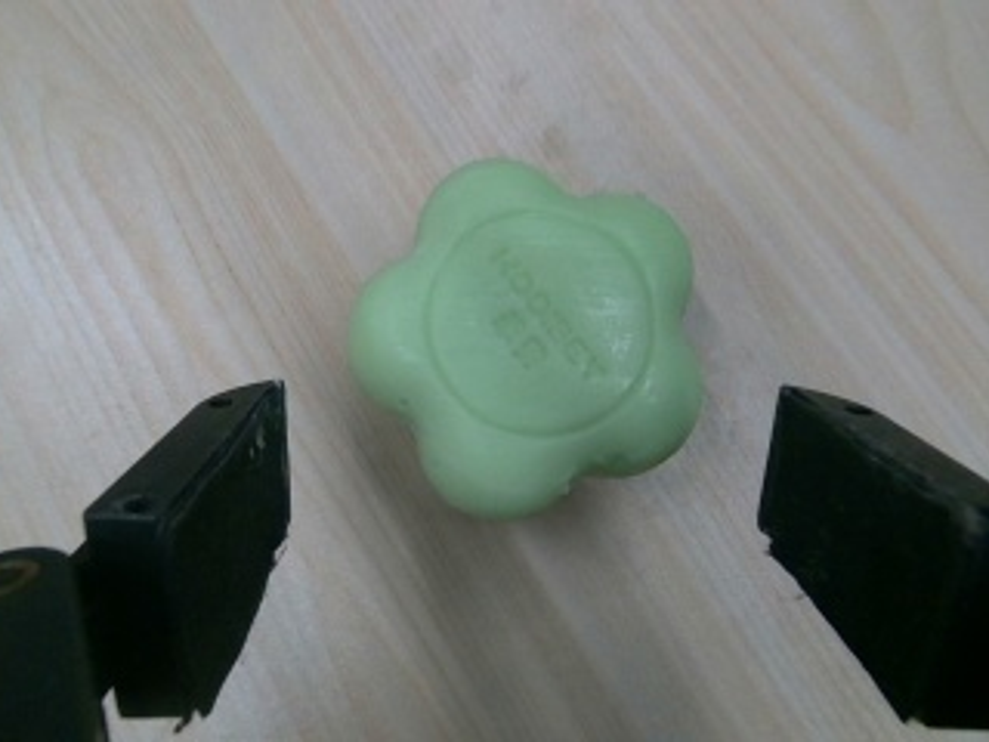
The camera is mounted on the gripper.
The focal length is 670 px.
Question: What's the grasp width for the pale green flower-shaped soap? Give it in inches. Reply in plain English.
Answer: The true width of the pale green flower-shaped soap is 2.2 inches.

Question: Could you estimate how far the pale green flower-shaped soap is from the camera? Give it in inches. Reply in plain English.
Answer: The pale green flower-shaped soap has a depth from the camera of 4.4 inches.

